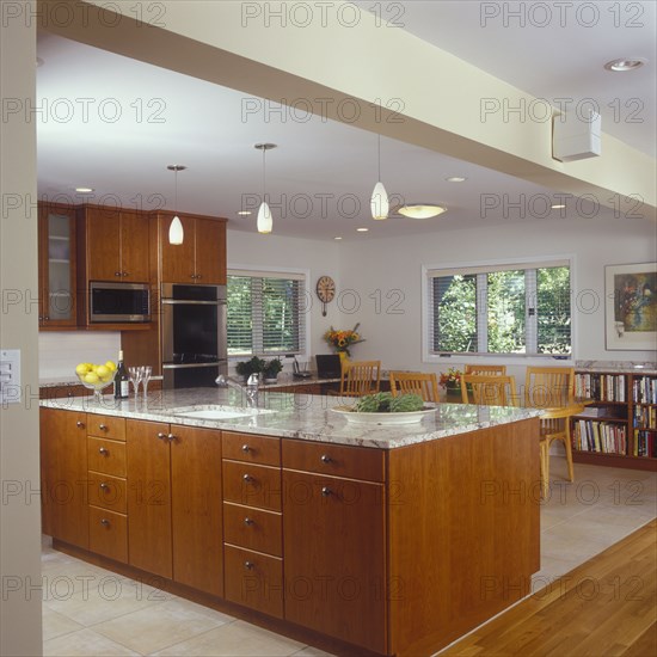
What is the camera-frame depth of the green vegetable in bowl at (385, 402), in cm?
311.5
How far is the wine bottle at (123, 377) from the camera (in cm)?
425.0
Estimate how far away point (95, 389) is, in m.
4.16
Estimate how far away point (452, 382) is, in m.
6.14
